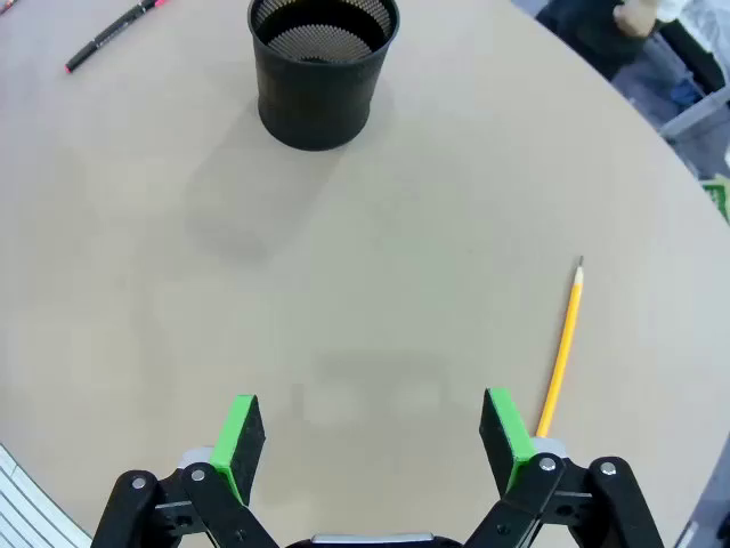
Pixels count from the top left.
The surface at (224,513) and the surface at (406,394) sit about 7 in from each other.
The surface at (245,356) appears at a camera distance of 10 in.
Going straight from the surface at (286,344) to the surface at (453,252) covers 5 in.
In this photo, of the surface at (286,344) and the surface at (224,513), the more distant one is the surface at (286,344).
